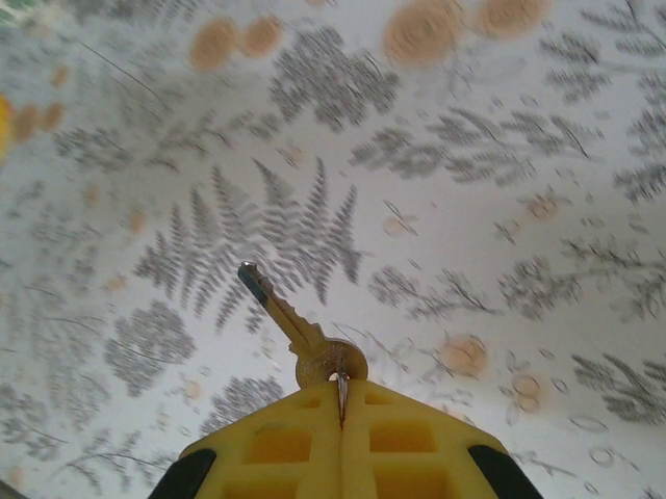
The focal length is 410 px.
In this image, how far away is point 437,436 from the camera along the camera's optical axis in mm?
67

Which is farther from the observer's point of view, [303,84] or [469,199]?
[303,84]

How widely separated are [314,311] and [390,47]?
14.4 centimetres

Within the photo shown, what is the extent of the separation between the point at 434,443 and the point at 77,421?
0.916 ft

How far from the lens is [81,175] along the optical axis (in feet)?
1.018

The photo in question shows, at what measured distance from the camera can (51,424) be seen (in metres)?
0.271

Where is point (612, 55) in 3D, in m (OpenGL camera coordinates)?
(0.115, 0.081, -0.167)

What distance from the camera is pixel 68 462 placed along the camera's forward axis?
25.7 centimetres

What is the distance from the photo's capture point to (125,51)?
0.317m

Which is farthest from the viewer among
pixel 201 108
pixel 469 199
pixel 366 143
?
pixel 201 108

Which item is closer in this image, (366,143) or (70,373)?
(366,143)

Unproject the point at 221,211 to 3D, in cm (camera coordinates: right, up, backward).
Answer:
(-6.9, 2.2, -24.2)

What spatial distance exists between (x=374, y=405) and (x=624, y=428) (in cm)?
12.0

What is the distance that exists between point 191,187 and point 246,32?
10.7 cm

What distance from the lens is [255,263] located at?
8.83 inches

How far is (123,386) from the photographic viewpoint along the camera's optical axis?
0.249m

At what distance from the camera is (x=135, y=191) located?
0.279 m

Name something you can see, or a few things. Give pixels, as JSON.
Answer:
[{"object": "key", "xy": [296, 323]}]
